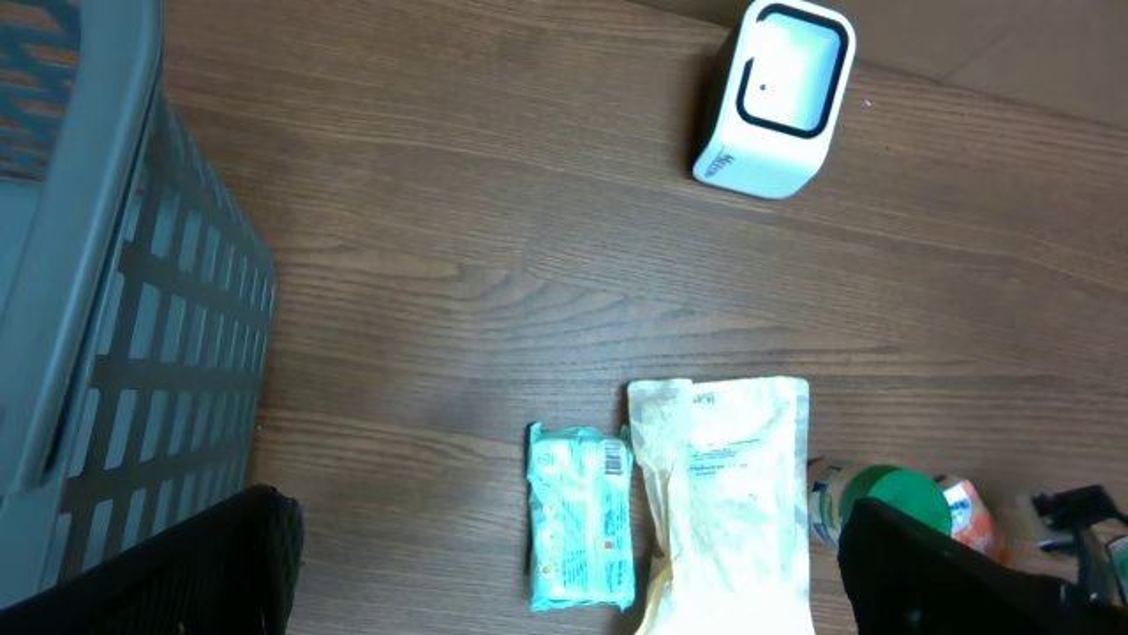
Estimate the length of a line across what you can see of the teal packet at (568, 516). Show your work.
Physical span ≈ 6.7 cm
Edges: (531, 516), (628, 516)
Span in pixels = 628 - 531 = 97 px
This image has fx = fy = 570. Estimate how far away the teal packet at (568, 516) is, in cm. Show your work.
Depth = focal length × physical span / span in pixels = 570 × 6.7 / 97 = 39.4 cm
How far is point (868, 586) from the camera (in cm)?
8.8
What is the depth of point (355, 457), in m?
0.40
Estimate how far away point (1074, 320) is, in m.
0.52
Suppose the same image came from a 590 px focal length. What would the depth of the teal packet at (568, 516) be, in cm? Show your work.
Depth = focal length × physical span / span in pixels = 590 × 6.7 / 97 = 40.8 cm
